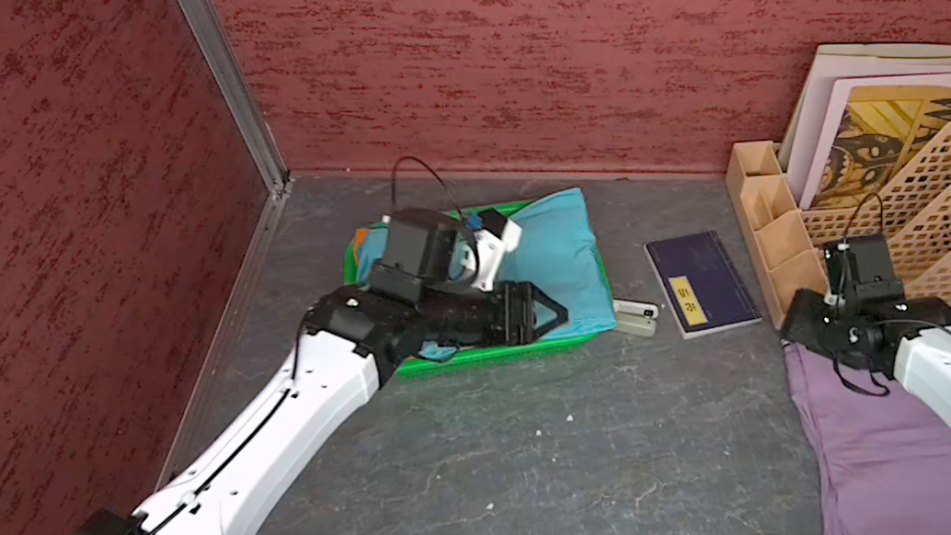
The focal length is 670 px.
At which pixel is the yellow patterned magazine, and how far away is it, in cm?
(879, 130), 99.6 cm
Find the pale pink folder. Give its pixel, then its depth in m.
(838, 71), 1.000 m
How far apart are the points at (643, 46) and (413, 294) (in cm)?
63.1
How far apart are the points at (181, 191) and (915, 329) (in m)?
0.963
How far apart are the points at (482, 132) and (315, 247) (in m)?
0.349
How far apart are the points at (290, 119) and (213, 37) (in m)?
0.193
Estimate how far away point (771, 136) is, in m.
1.177
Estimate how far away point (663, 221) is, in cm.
117.4
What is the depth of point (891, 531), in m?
0.823
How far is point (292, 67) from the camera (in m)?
1.092
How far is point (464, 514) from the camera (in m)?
0.854
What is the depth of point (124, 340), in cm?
84.3
